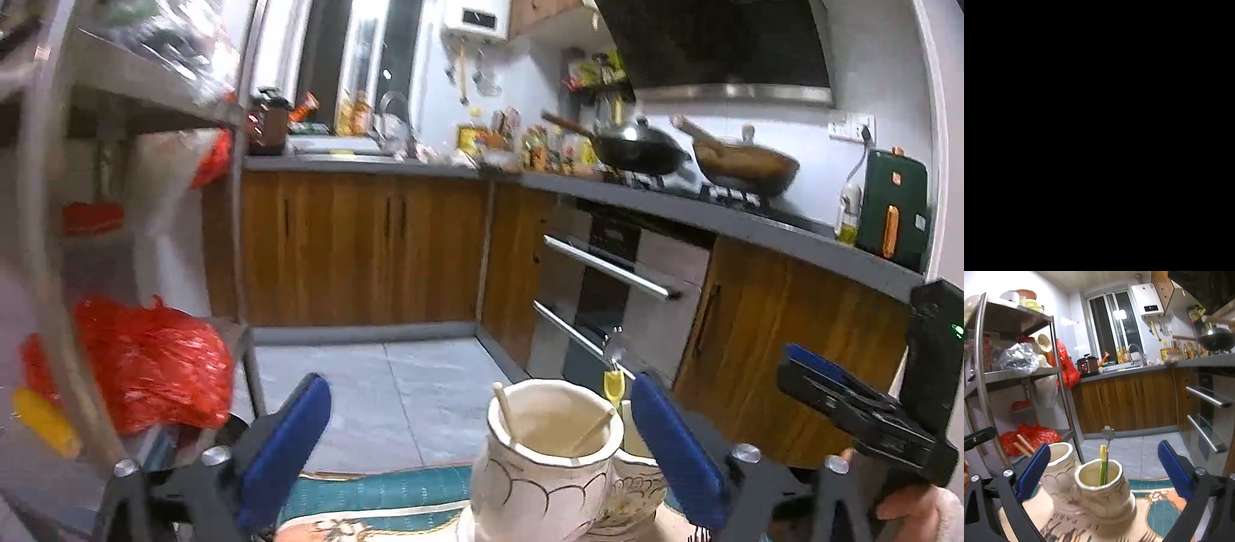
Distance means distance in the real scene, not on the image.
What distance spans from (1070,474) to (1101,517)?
0.101 meters

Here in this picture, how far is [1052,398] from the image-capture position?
108.9 centimetres

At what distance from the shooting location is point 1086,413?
5.604 feet

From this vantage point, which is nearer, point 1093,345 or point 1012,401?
point 1012,401

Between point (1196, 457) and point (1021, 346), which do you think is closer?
point (1021, 346)

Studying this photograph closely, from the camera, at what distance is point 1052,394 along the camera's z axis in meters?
1.056

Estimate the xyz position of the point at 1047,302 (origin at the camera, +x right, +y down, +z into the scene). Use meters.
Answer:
(-0.658, -1.283, 1.257)

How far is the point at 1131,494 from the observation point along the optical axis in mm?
241

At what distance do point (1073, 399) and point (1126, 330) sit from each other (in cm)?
137.0

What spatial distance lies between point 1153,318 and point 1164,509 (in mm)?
2147

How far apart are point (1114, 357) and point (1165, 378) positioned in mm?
1028

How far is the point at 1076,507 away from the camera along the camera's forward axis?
217 mm

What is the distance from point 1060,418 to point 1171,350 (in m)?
1.623

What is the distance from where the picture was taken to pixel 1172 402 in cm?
135.3

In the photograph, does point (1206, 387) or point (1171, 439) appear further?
point (1171, 439)

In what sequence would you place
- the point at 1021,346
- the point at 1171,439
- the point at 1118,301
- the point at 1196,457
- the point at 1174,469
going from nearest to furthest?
1. the point at 1174,469
2. the point at 1021,346
3. the point at 1196,457
4. the point at 1171,439
5. the point at 1118,301

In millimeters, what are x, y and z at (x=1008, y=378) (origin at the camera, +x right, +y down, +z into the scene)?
(-378, -118, 475)

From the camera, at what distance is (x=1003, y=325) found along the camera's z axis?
59.5cm

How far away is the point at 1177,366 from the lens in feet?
3.243

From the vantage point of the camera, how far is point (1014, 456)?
53.2 centimetres

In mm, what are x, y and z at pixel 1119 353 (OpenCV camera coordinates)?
(300, -821, 1996)

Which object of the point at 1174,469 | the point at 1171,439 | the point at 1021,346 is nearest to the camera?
the point at 1174,469

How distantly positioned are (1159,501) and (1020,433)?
68.0 centimetres
